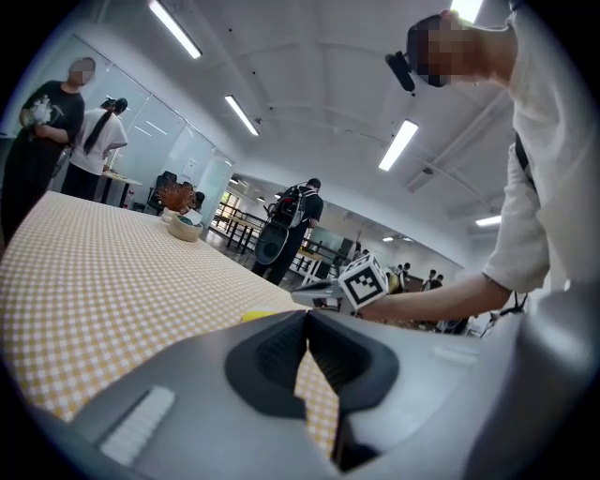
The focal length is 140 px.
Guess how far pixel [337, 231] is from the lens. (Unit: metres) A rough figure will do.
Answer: around 4.9 meters
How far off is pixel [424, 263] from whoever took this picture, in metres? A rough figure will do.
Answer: around 4.2 meters
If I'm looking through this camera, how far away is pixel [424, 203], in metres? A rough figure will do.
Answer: around 3.2 meters
